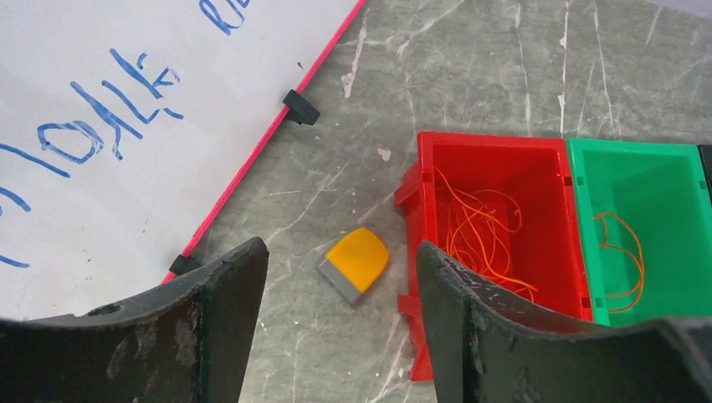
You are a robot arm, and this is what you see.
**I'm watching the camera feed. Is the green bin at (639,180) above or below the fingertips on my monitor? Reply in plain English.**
The green bin at (639,180) appears above the fingertips in the image.

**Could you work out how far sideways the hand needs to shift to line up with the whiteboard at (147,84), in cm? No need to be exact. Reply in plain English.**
The lateral offset of the whiteboard at (147,84) from the gripper fingertips is 12cm to the left.

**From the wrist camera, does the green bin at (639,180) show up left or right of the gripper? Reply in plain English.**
Aligning the TCP with the green bin at (639,180) requires a shift to the right.

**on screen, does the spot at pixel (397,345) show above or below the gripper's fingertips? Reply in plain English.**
The spot at pixel (397,345) appears below the gripper's fingertips in the frame.

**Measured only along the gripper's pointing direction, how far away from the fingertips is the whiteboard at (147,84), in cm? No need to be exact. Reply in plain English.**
Projected onto the approach axis, the distance from the fingertips to the whiteboard at (147,84) comes to 11cm.

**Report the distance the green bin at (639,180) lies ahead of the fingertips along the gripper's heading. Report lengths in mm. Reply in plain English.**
The remaining forward travel before the fingers are even with the green bin at (639,180) is 149mm.

